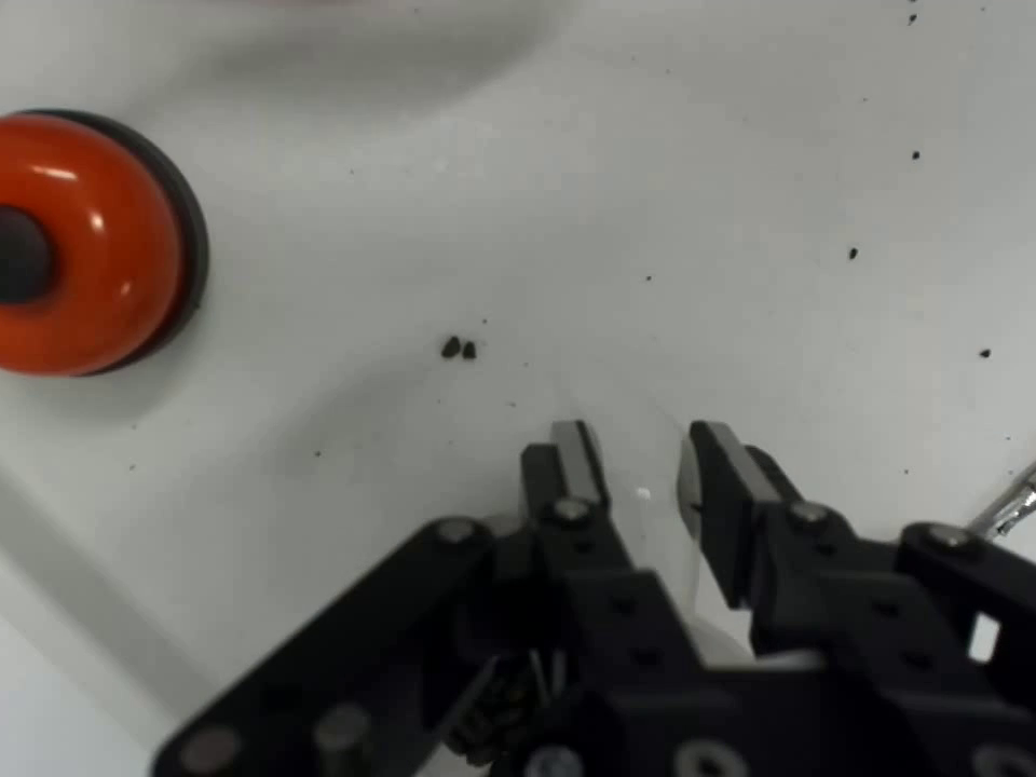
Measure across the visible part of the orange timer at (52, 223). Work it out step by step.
Physical size: about 6.5 cm
Opposite edges: (52, 110), (52, 375)
Apparent size = 375 - 110 = 265 px
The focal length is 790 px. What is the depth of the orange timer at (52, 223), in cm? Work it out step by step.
Depth = focal length * physical size / apparent size = 790 * 6.5 / 265 = 19.4 cm
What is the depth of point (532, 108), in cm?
23.0
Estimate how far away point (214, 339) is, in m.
0.23
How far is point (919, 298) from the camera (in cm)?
25.4
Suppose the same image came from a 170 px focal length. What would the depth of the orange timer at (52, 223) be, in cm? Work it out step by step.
Depth = focal length * physical size / apparent size = 170 * 6.5 / 265 = 4.2 cm
